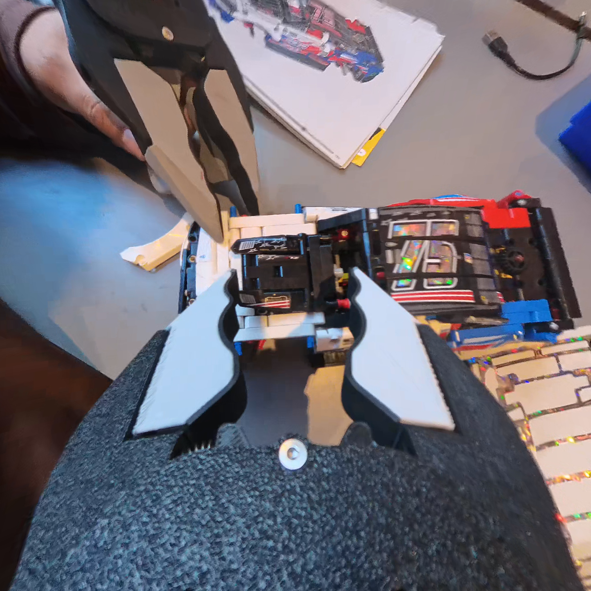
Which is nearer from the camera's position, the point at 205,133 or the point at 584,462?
the point at 205,133

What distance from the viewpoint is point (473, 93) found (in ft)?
0.89

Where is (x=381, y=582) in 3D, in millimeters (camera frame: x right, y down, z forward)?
(13, 43, 37)

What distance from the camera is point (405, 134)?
0.26m

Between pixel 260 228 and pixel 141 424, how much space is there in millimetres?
144

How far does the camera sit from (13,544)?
147 millimetres

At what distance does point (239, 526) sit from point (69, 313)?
240 mm

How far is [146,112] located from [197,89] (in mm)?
45

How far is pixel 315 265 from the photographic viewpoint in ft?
0.55

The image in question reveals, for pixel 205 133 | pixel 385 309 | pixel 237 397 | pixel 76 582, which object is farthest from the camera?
pixel 205 133

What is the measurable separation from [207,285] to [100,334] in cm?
11.2

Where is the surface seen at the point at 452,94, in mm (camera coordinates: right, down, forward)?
(169, -217, 268)

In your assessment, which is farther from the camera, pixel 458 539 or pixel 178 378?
pixel 178 378

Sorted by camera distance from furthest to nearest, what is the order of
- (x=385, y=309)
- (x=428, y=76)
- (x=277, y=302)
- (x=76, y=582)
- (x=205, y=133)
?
1. (x=428, y=76)
2. (x=205, y=133)
3. (x=277, y=302)
4. (x=385, y=309)
5. (x=76, y=582)

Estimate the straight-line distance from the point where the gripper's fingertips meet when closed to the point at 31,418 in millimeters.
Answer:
203

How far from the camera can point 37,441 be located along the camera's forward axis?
0.16 m

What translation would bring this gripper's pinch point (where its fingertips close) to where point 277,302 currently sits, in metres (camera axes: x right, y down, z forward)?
(-0.011, 0.018, 0.008)

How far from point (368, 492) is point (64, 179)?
31.3 centimetres

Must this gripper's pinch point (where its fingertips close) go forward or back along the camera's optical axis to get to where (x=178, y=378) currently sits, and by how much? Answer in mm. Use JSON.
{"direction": "back", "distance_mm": 81}

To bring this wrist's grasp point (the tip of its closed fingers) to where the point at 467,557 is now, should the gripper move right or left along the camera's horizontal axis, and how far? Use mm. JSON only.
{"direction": "right", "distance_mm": 27}

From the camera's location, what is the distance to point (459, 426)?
6.1 cm

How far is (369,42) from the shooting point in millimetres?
269

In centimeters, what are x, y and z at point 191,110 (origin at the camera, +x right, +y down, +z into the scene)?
(-7.5, -13.4, 18.0)

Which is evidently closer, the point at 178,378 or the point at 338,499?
the point at 338,499

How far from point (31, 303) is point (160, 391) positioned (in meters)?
0.22

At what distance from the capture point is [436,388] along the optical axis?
70 millimetres

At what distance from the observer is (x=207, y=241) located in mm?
175
